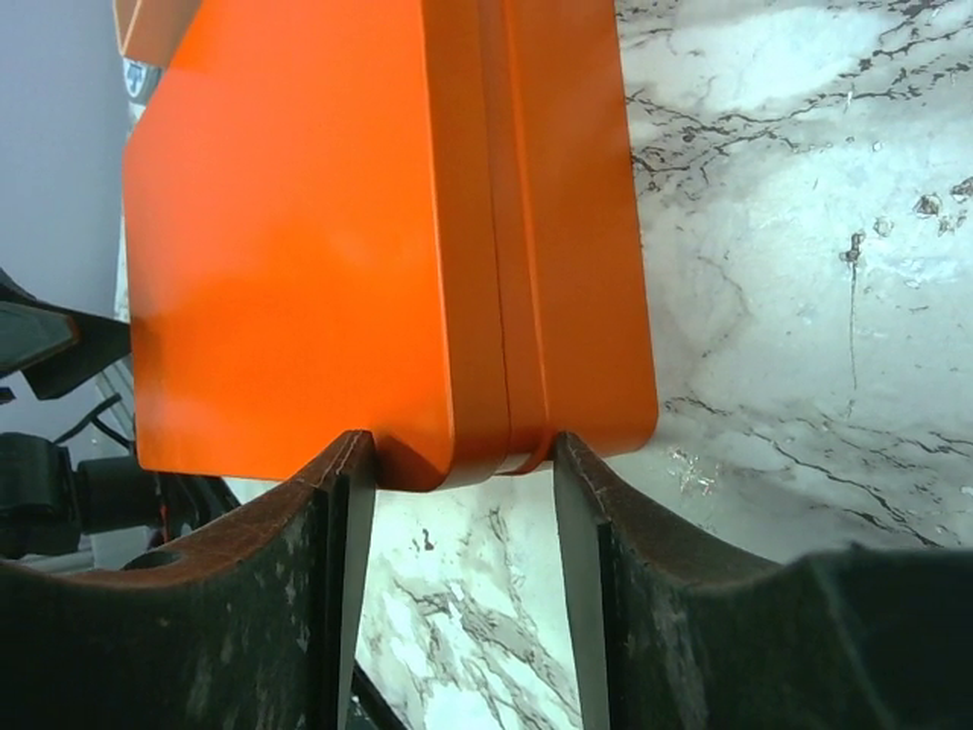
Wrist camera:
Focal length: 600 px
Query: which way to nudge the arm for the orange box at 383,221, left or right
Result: left
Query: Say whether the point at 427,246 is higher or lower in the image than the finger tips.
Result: higher
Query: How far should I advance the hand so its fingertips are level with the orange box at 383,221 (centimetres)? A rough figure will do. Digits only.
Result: 4
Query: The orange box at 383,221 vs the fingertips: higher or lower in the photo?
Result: higher
